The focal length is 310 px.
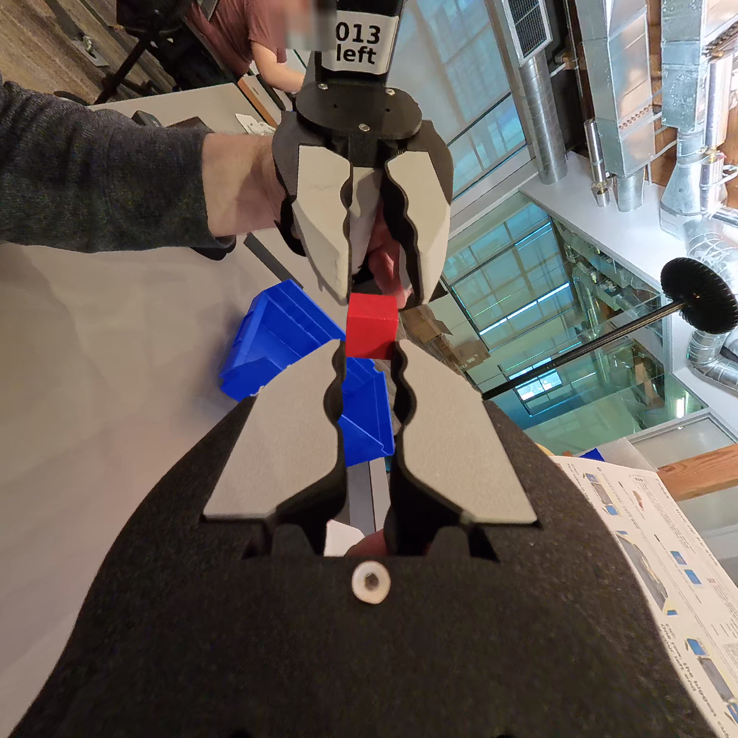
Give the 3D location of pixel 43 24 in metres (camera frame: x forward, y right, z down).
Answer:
(1.556, -1.635, -1.733)

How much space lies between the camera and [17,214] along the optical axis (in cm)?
22.8

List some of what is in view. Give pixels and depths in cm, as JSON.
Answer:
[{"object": "pale grey tabletop", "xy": [100, 359], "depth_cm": 31.5}, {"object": "blue bin", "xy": [279, 343], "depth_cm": 58.7}]

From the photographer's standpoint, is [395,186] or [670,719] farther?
[395,186]

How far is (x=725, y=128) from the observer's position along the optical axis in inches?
78.06

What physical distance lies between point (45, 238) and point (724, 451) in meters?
3.01

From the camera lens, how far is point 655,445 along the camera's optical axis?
320.5 centimetres

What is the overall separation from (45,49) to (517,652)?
2.64 metres

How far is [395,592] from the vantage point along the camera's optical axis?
48 mm

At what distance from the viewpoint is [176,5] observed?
1.43 metres

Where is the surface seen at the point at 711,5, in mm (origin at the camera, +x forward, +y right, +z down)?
(1711, 1894, -2011)

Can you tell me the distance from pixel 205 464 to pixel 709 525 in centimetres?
415.4

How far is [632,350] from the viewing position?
427.7 cm

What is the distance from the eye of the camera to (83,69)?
163.4cm

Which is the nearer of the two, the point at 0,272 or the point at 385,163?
the point at 385,163

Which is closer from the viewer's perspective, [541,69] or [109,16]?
[109,16]

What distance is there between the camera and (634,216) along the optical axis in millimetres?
3208

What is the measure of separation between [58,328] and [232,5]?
2.05 meters
